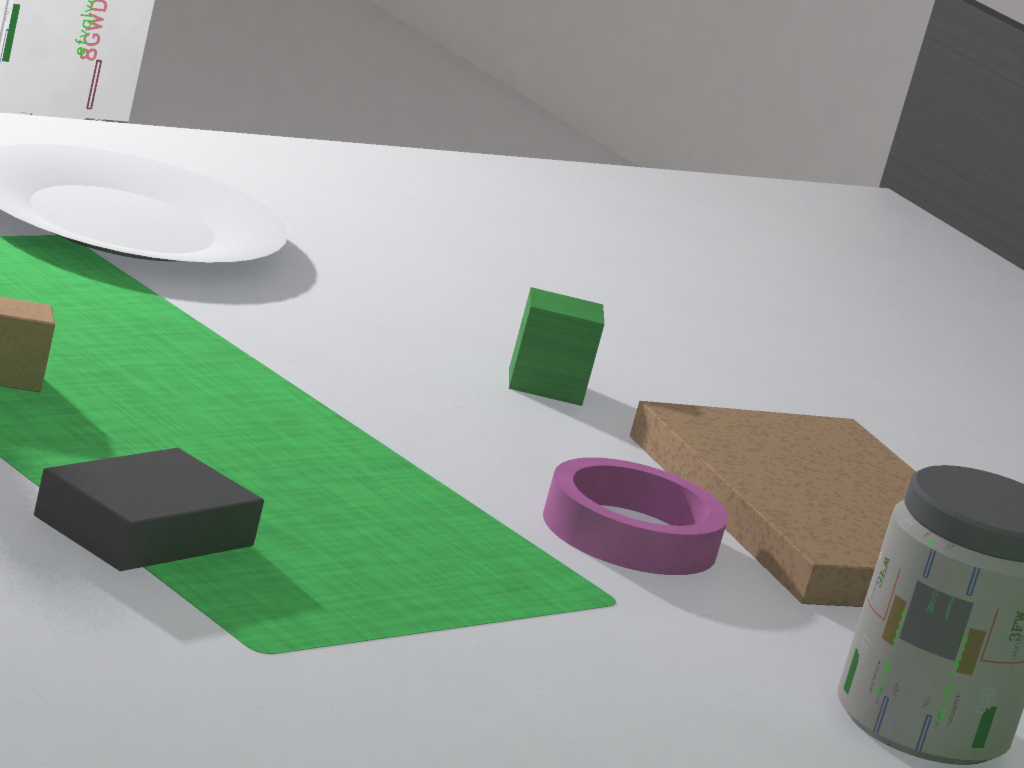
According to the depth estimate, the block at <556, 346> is 1.86 m from the camera.
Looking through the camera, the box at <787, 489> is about 1.75 m away.
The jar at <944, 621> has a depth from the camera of 1.48 m.
